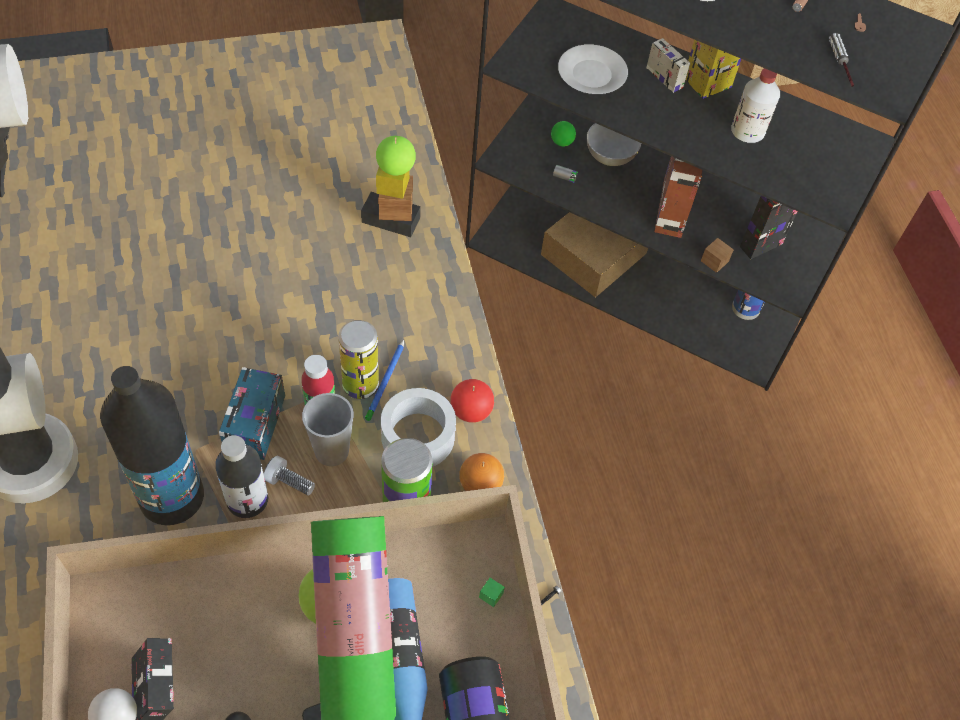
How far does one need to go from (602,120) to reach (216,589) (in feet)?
4.105

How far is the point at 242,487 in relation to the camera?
4.753 ft

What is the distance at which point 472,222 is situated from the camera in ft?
9.310

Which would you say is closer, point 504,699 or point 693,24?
point 504,699

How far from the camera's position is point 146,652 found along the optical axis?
1348 millimetres

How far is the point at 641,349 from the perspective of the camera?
8.734ft

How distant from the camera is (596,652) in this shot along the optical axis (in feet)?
7.424

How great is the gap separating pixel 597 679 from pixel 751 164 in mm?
1062

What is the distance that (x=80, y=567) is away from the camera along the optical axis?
1.452 metres

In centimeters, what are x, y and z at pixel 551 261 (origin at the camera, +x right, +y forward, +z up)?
(17.6, 277.1, 24.3)

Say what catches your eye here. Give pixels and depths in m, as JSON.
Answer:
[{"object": "can", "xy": [406, 470], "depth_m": 1.444}]

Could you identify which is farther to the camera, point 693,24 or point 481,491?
point 693,24

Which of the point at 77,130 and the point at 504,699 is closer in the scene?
the point at 504,699

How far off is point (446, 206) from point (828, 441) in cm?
119.2

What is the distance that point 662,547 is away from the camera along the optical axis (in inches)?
94.24

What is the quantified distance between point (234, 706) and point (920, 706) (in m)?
1.481

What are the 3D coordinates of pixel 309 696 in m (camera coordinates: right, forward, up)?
(-0.212, 1.402, -0.419)

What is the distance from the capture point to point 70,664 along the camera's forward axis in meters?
1.406
